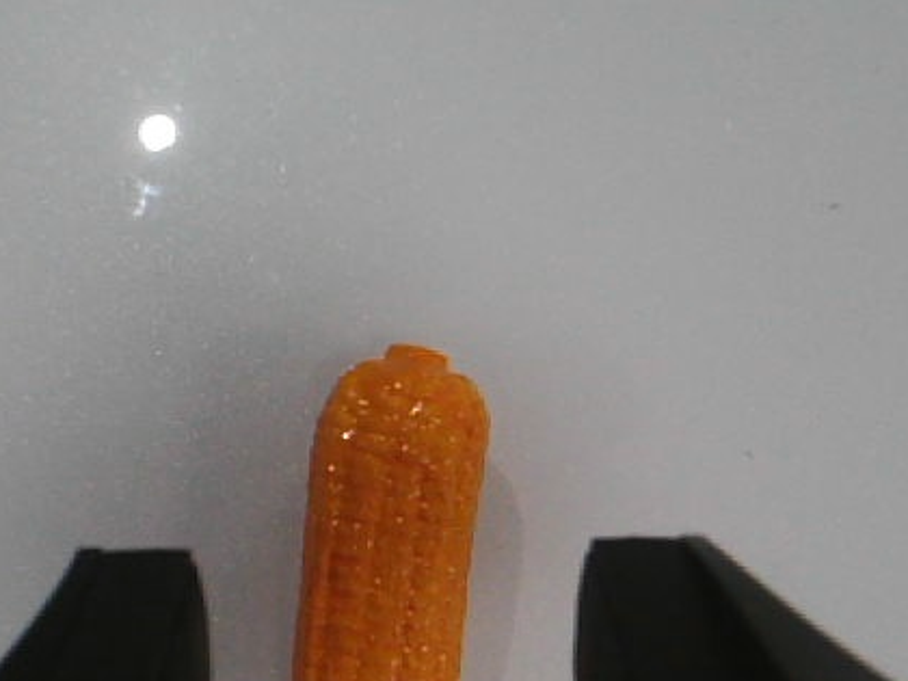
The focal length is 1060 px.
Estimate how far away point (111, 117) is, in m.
0.338
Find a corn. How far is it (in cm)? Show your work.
Position in the image: (388, 597)
Endpoints: (298, 603), (466, 622)
Size in the image = sqrt((466 - 298)^2 + (622 - 603)^2) = 169 px
Real size: about 4.1 cm
Distance = focal length * real size / size in the image = 1060 * 4.1 / 169 = 25.7 cm
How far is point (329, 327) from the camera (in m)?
0.316
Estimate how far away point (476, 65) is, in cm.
34.1
